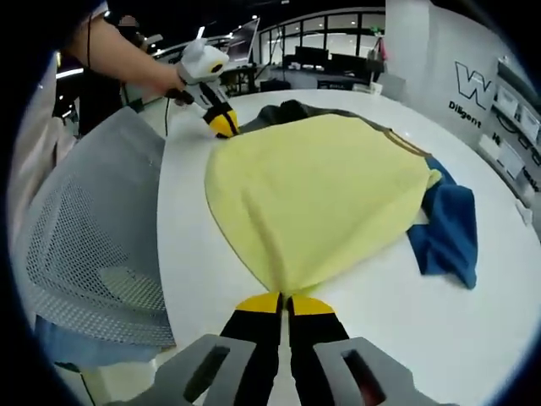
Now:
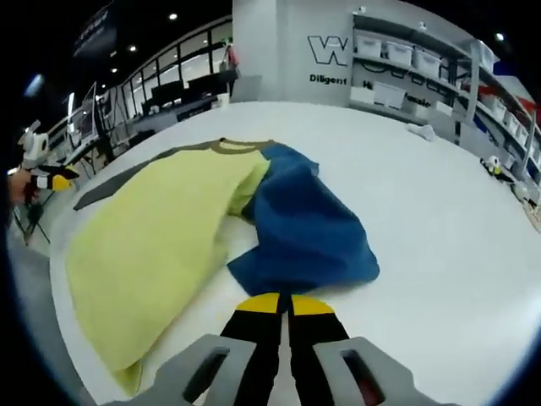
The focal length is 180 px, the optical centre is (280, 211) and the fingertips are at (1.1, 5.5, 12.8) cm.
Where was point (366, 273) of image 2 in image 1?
[470, 283]
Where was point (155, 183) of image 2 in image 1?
[327, 136]
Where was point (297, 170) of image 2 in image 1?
[465, 191]
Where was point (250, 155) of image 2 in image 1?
[418, 157]
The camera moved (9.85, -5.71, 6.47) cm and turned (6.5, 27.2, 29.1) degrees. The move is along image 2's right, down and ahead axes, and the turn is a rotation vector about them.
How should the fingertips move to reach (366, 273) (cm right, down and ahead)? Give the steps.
Match in image 1: (470, 283)
Lens distortion: too large to triangulate
Depth by eye ≈ 13.3 cm
Right of the camera ≈ 7.2 cm
Down from the camera ≈ 5.2 cm
From the fingertips = (right, down, depth) - fingertips = (7.2, 5.2, 13.3) - (1.1, 5.5, 12.8) = (6.1, -0.3, 0.5) cm
Between the fingers? no
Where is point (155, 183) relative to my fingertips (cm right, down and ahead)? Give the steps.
Match in image 1: (327, 136)
Lens distortion: too large to triangulate
Depth by eye ≈ 24.3 cm
Right of the camera ≈ -20.8 cm
Down from the camera ≈ -4.6 cm
From the fingertips = (right, down, depth) - fingertips = (-20.8, -4.6, 24.3) - (1.1, 5.5, 12.8) = (-21.9, -10.1, 11.5) cm
Between the fingers? no
